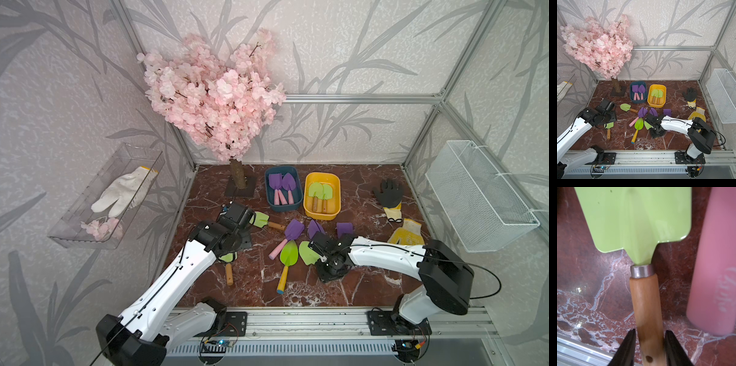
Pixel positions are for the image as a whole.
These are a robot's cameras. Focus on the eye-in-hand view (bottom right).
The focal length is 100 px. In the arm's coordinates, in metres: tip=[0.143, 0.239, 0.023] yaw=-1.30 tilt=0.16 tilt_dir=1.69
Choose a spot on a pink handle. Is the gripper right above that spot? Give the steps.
Pink handle: at (727, 256)
Going straight down, the gripper lands at: (650, 334)
Offset right in the picture ~ 0.037 m
Offset up in the picture ~ 0.075 m
Picture right, in the arm's axes = (cos(yaw), sin(yaw)) = (cos(-1.30), sin(-1.30)) = (0.267, -0.964)
Picture up, in the arm's axes = (-sin(yaw), cos(yaw)) = (0.964, 0.267)
Move = offset right * picture right + offset up * picture up = 0.037 * (0.267, -0.964) + 0.075 * (0.964, 0.267) = (0.082, -0.016) m
New position = tip + move = (0.143, 0.239) + (0.082, -0.016) = (0.225, 0.223) m
Distance to move = sqrt(0.082**2 + (-0.016)**2) = 0.084 m
Lined up (within 0.02 m)? 0.084 >= 0.02, so no
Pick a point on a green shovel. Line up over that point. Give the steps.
Green shovel: at (638, 217)
Going straight down, the gripper lands at: (650, 334)
Offset right in the picture ~ -0.011 m
Offset up in the picture ~ 0.091 m
Picture right, in the arm's axes = (cos(yaw), sin(yaw)) = (cos(-1.30), sin(-1.30)) = (0.267, -0.964)
Picture up, in the arm's axes = (-sin(yaw), cos(yaw)) = (0.964, 0.267)
Move = offset right * picture right + offset up * picture up = -0.011 * (0.267, -0.964) + 0.091 * (0.964, 0.267) = (0.085, 0.035) m
New position = tip + move = (0.143, 0.239) + (0.085, 0.035) = (0.228, 0.274) m
Distance to move = sqrt(0.085**2 + 0.035**2) = 0.092 m
Already lined up (within 0.02 m)? 0.092 >= 0.02, so no
